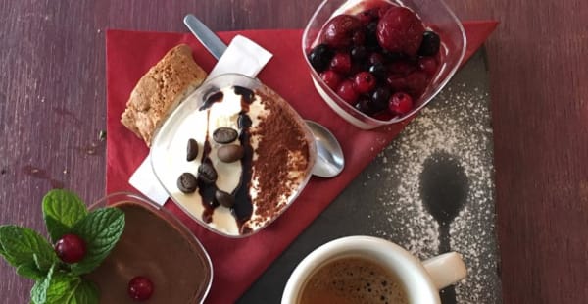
Prompt: In this picture, how far from the camera is the glass dessert cup at x=177, y=162?
Response: 0.463 meters or so.

Prompt: how far away is the tiramisu dessert at x=233, y=155 from the white paper napkin at x=226, y=63
Response: The distance is about 0.053 meters.

Prompt: What distance separates the metal spoon at x=320, y=133 from the glass dessert cup at x=177, y=162?
Response: Roughly 0.074 meters.

